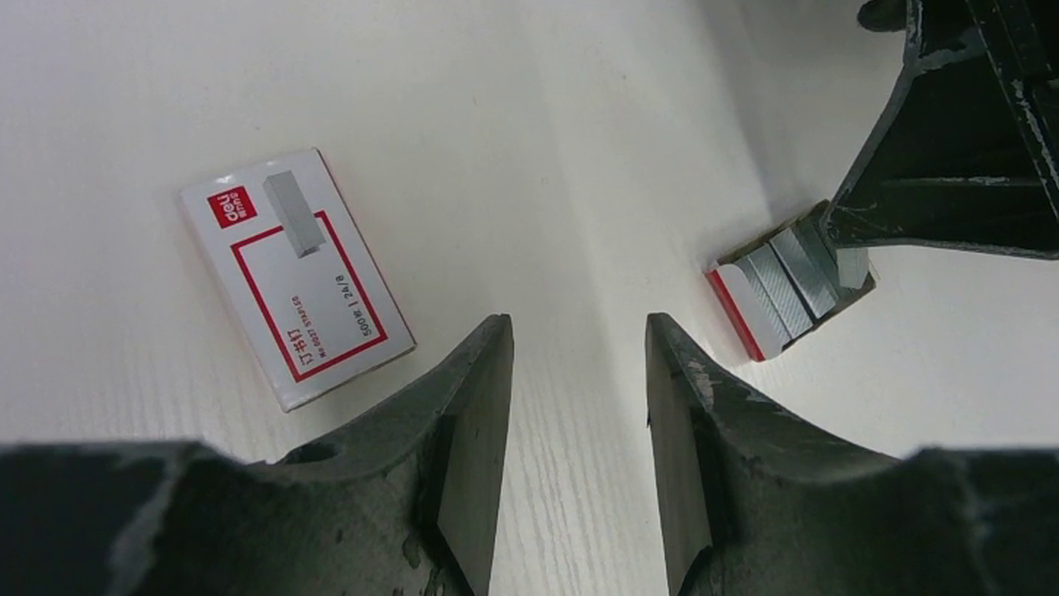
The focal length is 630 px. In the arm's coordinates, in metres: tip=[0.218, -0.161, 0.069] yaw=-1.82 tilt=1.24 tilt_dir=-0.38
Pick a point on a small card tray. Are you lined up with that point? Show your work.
Small card tray: pixel (732, 313)
Going straight down, the gripper lands at: (513, 366)
Offset right in the image ≈ 0.082 m
Offset up in the image ≈ 0.022 m
Image right, in the arm's axes = (cos(yaw), sin(yaw)) = (cos(-1.82), sin(-1.82)) = (-0.247, -0.969)
Image up, in the arm's axes = (-sin(yaw), cos(yaw)) = (0.969, -0.247)
Move = offset right × image right + offset up × image up = 0.082 × (-0.247, -0.969) + 0.022 × (0.969, -0.247) = (0.001, -0.085) m
New position = tip + move = (0.218, -0.161) + (0.001, -0.085) = (0.219, -0.246) m
Distance to move = √(0.001² + (-0.085)²) = 0.085 m
Lined up (within 0.02 m)? 0.085 ≥ 0.02, so no
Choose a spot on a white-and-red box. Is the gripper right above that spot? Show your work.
White-and-red box: pixel (297, 279)
Going straight down, the gripper lands at: (513, 366)
Offset right in the image ≈ -0.067 m
Offset up in the image ≈ 0.018 m
Image right, in the arm's axes = (cos(yaw), sin(yaw)) = (cos(-1.82), sin(-1.82)) = (-0.247, -0.969)
Image up, in the arm's axes = (-sin(yaw), cos(yaw)) = (0.969, -0.247)
Move = offset right × image right + offset up × image up = -0.067 × (-0.247, -0.969) + 0.018 × (0.969, -0.247) = (0.034, 0.060) m
New position = tip + move = (0.218, -0.161) + (0.034, 0.060) = (0.252, -0.101) m
Distance to move = √(0.034² + 0.060²) = 0.069 m
Lined up (within 0.02 m)? 0.069 ≥ 0.02, so no
